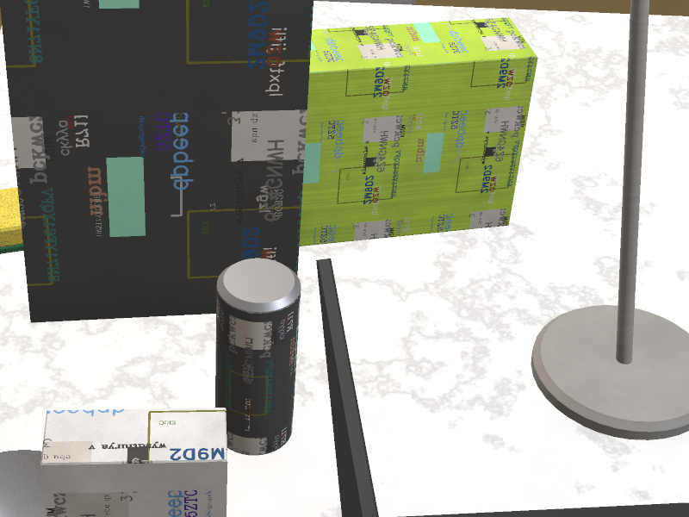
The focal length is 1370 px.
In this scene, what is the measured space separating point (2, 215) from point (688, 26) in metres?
0.777

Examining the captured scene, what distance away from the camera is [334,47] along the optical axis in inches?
41.10

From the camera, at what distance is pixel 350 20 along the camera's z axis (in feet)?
4.672

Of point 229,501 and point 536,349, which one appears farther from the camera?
point 536,349

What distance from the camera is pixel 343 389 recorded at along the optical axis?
0.659 metres

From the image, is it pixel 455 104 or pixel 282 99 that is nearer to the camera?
pixel 282 99

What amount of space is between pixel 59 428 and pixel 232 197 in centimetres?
33.1

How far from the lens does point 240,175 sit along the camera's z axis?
3.160 ft

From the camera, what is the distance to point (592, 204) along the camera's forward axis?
1.187 meters

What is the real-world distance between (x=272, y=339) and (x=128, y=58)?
208 millimetres

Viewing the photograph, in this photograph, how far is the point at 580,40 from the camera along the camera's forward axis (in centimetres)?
142.2

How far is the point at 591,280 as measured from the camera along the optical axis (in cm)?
110.2

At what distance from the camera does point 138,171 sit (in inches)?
37.31

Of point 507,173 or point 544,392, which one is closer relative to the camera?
point 544,392

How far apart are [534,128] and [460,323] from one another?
30.0cm

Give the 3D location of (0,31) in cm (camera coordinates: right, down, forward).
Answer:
(-34.2, -22.5, 135.9)

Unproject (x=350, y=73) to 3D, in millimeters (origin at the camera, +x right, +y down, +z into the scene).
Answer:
(4, -138, 1021)
